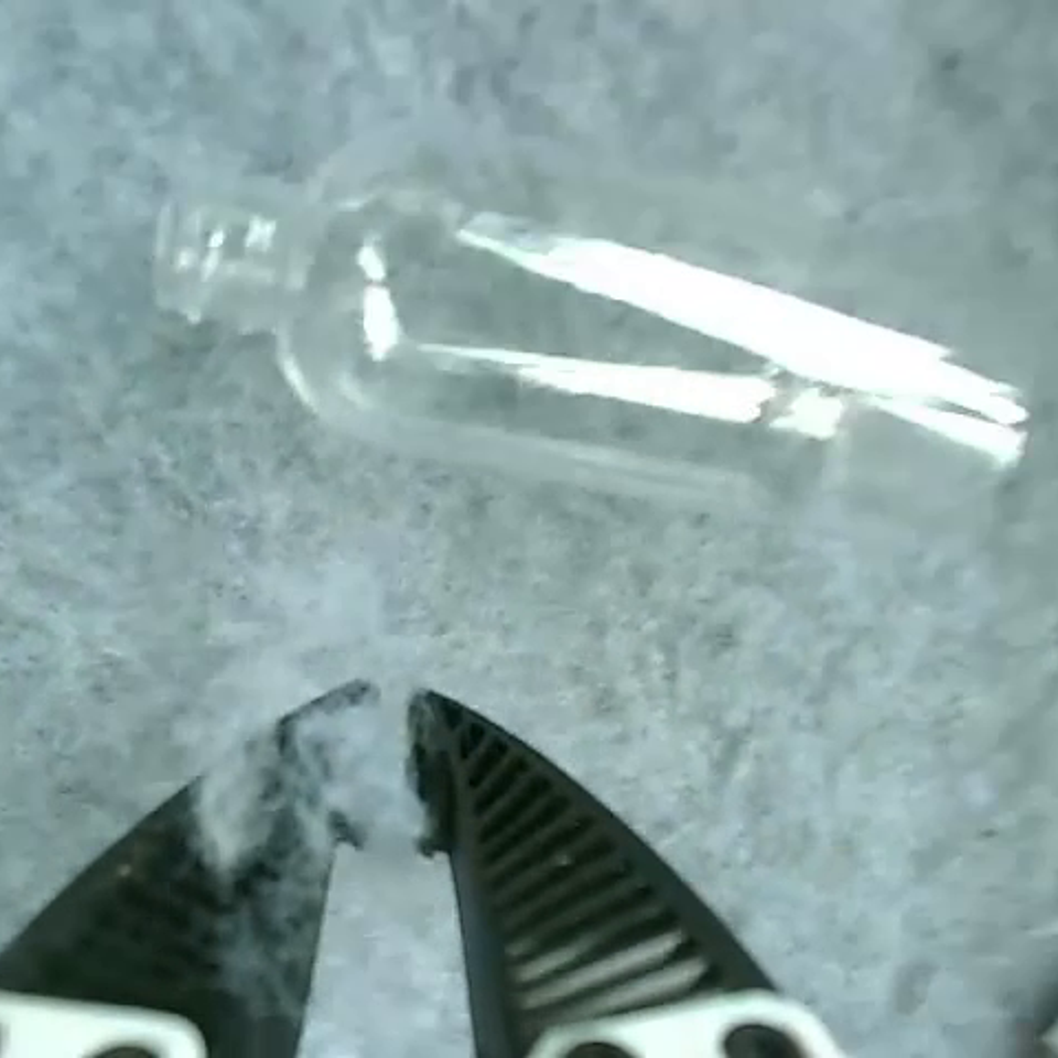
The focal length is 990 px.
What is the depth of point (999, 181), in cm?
16.3
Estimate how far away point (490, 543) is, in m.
0.163
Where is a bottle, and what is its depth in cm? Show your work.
Pixel: (530, 314)
Endpoints: (156, 237), (1023, 401)
Apparent size = √((1023 - 156)² + (401 - 237)²) = 882 px
True size ≈ 14.5 cm
Depth = focal length × true size / apparent size = 990 × 14.5 / 882 = 16.3 cm
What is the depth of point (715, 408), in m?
0.164
